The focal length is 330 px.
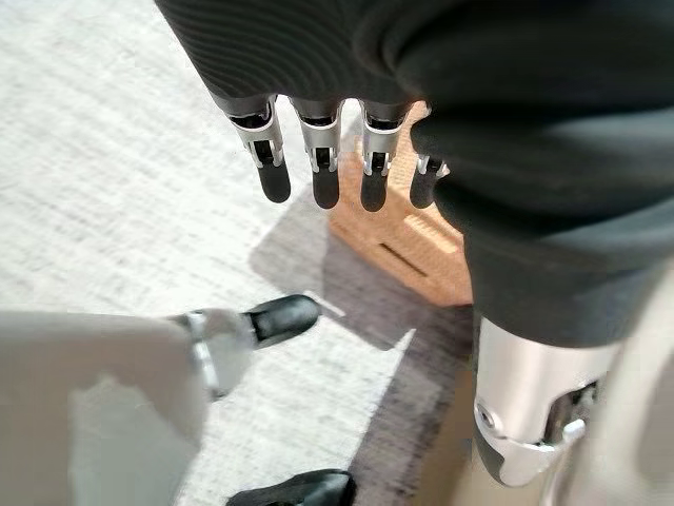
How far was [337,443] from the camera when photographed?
51.7 cm

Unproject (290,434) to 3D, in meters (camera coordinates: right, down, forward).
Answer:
(-0.085, 0.256, 0.507)

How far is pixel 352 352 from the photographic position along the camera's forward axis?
550 millimetres

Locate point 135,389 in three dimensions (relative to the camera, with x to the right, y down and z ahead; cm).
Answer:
(-11.2, 6.4, 17.4)

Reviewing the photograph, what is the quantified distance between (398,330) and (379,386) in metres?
0.10

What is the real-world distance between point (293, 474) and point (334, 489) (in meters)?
0.07

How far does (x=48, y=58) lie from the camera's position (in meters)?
0.53

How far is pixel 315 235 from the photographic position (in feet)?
1.88

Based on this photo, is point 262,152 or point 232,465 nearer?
point 262,152

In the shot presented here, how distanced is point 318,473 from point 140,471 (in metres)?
0.40

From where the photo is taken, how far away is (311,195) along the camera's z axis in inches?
23.09

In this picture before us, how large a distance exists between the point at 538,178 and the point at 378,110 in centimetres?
9.4

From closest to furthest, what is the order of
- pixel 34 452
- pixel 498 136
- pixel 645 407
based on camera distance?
pixel 498 136 → pixel 34 452 → pixel 645 407

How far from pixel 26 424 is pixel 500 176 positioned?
0.568ft

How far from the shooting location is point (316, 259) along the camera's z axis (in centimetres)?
56.7

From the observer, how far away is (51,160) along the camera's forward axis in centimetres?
50.8

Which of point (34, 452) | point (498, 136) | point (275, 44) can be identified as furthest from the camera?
point (34, 452)

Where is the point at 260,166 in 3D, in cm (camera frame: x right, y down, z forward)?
(-4.0, -4.9, 15.4)

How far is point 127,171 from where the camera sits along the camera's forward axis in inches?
20.83

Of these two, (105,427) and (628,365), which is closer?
(105,427)

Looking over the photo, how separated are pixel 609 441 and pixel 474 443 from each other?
125 millimetres

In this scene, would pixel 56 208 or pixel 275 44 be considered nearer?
pixel 275 44

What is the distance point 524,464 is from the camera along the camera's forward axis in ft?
0.26
